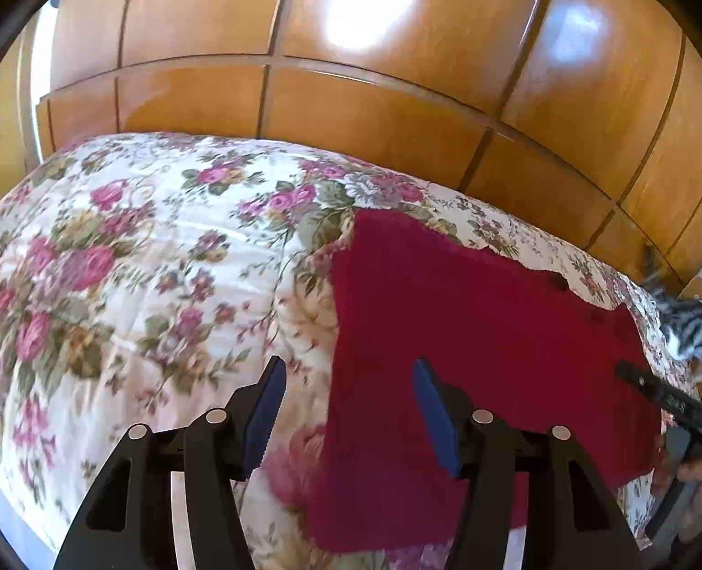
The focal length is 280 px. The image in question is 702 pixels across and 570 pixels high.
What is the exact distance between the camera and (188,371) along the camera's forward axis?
14.9 cm

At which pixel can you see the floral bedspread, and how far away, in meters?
(136, 281), 0.179 meters

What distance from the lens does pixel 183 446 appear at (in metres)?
0.06

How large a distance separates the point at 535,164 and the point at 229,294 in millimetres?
553

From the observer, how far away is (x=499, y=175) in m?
0.46

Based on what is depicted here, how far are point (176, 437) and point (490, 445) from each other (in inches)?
3.61

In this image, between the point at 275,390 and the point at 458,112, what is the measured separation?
1.606ft

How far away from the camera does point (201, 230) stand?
0.770 feet

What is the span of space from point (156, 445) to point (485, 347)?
0.21m

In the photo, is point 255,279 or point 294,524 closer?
point 294,524

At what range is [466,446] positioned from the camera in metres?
0.07

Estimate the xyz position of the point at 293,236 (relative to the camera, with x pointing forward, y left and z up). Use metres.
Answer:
(0.258, 0.054, 0.046)

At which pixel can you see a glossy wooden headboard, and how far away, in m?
(351, 103), 0.403 m

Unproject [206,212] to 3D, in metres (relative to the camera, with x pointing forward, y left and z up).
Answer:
(0.252, 0.146, 0.075)

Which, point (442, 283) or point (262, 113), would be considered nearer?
point (442, 283)

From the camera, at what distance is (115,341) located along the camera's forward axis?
141 mm

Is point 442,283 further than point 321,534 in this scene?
Yes

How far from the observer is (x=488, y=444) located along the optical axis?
0.06 meters

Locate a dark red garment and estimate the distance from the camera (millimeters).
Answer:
(477, 335), 202 millimeters

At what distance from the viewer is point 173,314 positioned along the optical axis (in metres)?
0.17

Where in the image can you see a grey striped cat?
(682, 326)
